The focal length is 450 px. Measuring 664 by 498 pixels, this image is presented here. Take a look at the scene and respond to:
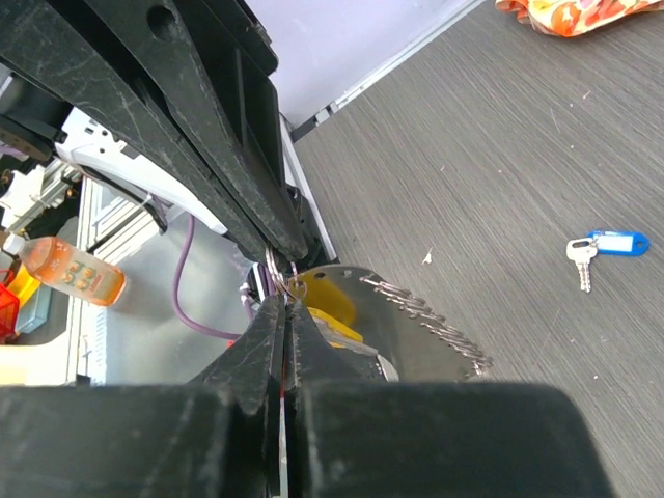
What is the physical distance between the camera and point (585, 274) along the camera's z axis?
43.0 centimetres

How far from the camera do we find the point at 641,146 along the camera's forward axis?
1.504 feet

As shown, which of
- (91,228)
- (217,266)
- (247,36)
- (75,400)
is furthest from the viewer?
(91,228)

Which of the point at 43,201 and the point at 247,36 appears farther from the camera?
the point at 43,201

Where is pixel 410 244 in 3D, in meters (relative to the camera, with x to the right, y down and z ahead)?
(0.092, -0.005, 0.542)

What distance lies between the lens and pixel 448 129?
0.589m

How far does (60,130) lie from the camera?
1.374ft

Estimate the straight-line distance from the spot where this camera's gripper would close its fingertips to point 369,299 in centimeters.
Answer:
3.6

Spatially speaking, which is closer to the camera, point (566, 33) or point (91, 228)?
point (566, 33)

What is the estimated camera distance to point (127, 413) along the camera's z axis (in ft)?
0.105

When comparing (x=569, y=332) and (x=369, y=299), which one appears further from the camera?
(x=569, y=332)

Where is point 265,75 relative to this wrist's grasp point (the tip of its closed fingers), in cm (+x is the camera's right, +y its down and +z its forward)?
(-1.1, -8.9, 2.9)

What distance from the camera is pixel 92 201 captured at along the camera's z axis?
1.060 metres

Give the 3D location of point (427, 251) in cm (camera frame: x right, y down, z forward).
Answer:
(10.9, 0.3, 52.5)

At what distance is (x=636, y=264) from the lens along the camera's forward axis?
41.6 cm

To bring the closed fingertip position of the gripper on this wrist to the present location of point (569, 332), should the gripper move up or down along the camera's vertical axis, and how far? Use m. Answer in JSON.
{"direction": "down", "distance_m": 0.055}

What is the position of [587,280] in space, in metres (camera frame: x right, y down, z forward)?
(0.232, 0.029, 0.427)

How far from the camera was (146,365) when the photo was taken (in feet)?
2.258

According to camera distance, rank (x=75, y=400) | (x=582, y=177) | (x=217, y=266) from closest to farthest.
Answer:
(x=75, y=400)
(x=582, y=177)
(x=217, y=266)

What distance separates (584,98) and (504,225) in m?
0.168

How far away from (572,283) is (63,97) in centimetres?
43.8

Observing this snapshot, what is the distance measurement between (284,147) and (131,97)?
61.6 centimetres

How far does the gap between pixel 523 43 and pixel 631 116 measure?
179mm

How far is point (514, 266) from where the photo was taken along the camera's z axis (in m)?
0.469

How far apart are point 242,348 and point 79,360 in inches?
33.17

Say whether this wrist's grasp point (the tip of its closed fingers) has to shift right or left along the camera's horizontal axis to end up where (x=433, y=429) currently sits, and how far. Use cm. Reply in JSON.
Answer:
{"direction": "right", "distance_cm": 2.3}

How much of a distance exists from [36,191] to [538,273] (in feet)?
4.259
